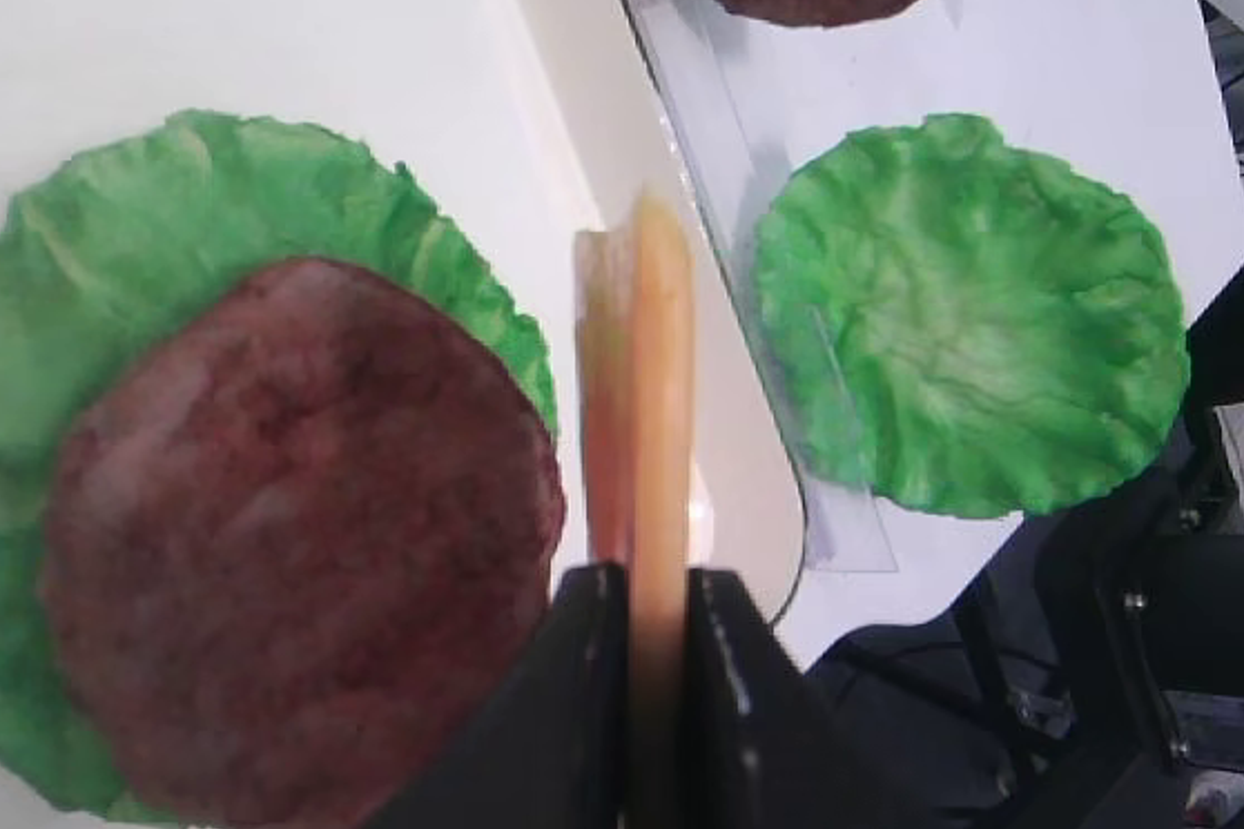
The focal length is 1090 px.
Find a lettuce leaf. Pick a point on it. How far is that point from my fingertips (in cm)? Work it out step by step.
Where the fingertips would meet: pixel (653, 614), depth: about 12.1 cm
Lettuce leaf: pixel (970, 304), depth: about 29.3 cm
Forward = object depth - fingertip depth = 29.3 - 12.1 = 17.2 cm
Right of the fingertips: about 8.6 cm
Down from the fingertips: about -4.4 cm
Straight-line distance = sqrt(forward^2 + right^2 + down^2) = sqrt(17.2^2 + 8.6^2 + (-4.4)^2) = 19.7 cm
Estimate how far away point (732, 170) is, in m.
0.316
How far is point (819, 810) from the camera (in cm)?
7.3
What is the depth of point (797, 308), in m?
0.304
